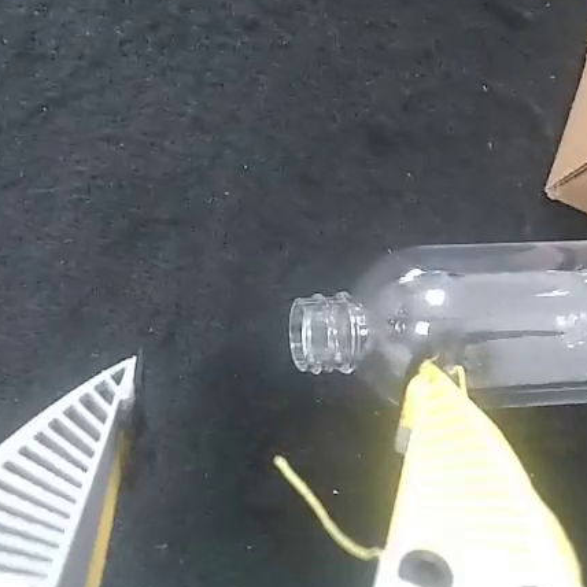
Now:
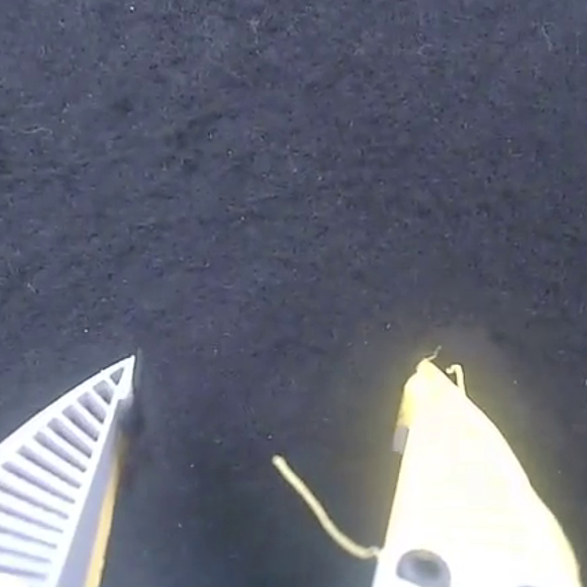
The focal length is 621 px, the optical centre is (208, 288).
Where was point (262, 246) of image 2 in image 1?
[81, 132]
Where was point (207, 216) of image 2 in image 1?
[8, 122]
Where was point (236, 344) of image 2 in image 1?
[87, 248]
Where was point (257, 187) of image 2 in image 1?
[53, 70]
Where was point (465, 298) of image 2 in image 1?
[325, 105]
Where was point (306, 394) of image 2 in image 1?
[180, 271]
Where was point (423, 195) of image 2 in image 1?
[244, 10]
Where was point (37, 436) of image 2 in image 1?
on the gripper
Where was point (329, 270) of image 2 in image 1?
[165, 131]
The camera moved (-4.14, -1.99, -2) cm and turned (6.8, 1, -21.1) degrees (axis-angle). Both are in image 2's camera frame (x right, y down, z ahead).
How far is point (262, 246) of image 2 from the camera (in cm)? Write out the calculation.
Same point in image 1: (81, 132)
Lens distortion: small
Without the rotation = (81, 132) rotated by (-6.8, -1, 21.1) degrees = (123, 170)
Shift in x = 123 - 262 = -139 px
Pixels from centre = 123 - 208 = -85 px
Depth = (focal length * move right - pixels from centre * move ahead) / shift = (621 * (-4.14) - (-85) * (-2)) / (-139) = (-2570.94 - 170) / (-139) = -2740.94 / (-139) = 19.7 cm
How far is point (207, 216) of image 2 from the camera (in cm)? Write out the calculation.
Same point in image 1: (8, 122)
Lens distortion: small
Without the rotation = (8, 122) rotated by (-6.8, -1, 21.1) degrees = (61, 136)
Shift in x = 61 - 207 = -146 px
Pixels from centre = 61 - 208 = -147 px
Depth = (focal length * move right - pixels from centre * move ahead) / shift = (621 * (-4.14) - (-147) * (-2)) / (-146) = (-2570.94 - 294) / (-146) = -2864.94 / (-146) = 19.6 cm
